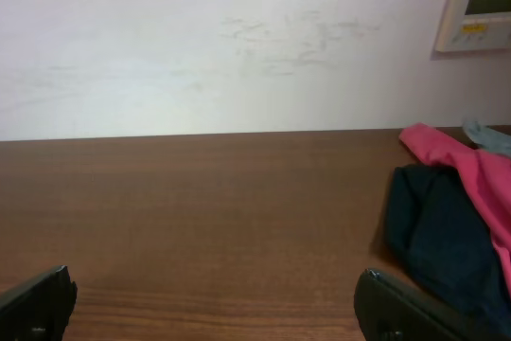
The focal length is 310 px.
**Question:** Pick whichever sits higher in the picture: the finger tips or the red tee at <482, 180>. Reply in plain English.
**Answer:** In the picture, the red tee at <482, 180> appears higher than the finger tips.

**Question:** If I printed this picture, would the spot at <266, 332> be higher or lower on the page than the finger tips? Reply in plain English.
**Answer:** The spot at <266, 332> is lower in the picture.

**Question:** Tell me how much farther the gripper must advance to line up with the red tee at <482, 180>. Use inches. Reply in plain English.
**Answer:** Depth-wise, along the approach, the red tee at <482, 180> lies in front of the fingers by 9.8 in.

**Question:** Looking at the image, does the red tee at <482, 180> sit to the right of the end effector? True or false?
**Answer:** True

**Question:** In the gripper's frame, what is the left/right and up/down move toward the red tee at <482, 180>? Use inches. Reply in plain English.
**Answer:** Aligning the claw with the red tee at <482, 180> in the gripper frame takes 12.3 in right and 3.5 in down.

